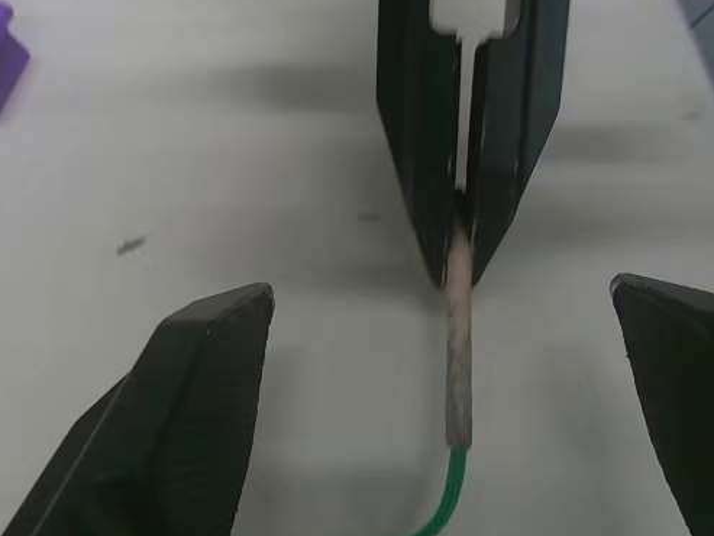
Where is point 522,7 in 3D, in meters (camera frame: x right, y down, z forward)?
(0.029, -0.046, 0.097)

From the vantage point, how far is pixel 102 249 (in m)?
0.146

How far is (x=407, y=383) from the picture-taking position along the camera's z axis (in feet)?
0.395

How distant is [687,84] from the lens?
156mm

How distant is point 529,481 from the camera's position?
10.6cm

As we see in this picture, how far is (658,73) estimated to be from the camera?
6.23 inches

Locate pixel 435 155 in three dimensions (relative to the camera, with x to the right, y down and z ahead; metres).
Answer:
(0.014, -0.020, 0.101)

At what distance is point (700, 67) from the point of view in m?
0.159

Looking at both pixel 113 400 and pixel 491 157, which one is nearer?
pixel 113 400

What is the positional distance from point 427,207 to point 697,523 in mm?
64

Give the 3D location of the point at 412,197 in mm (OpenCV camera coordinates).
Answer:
(10, -13, 105)

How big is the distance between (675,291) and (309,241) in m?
0.082

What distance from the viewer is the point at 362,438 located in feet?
0.384

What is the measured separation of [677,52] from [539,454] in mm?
130

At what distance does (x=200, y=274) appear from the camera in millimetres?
139

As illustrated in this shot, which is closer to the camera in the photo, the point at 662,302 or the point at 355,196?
the point at 662,302

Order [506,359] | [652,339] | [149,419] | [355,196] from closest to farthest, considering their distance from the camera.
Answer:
1. [149,419]
2. [652,339]
3. [506,359]
4. [355,196]

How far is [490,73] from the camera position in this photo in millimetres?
99

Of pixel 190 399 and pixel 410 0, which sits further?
pixel 410 0

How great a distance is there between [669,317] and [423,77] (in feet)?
0.183

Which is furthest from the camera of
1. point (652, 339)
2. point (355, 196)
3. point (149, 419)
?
point (355, 196)

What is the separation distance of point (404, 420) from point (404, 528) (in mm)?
20

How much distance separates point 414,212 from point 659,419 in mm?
53
